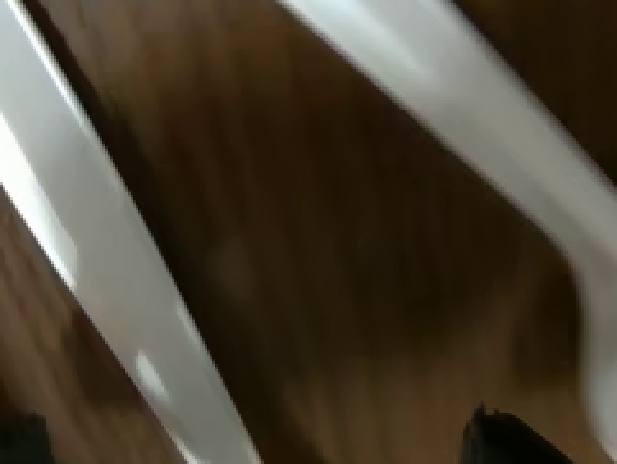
pixel (131, 460) depth value ... 11.0 centimetres
viewer distance to pixel (561, 396) ... 11.1 centimetres
Euclidean distance pixel (561, 396) to pixel (597, 165) ... 3.4 centimetres
depth of pixel (413, 37) ... 8.1 centimetres
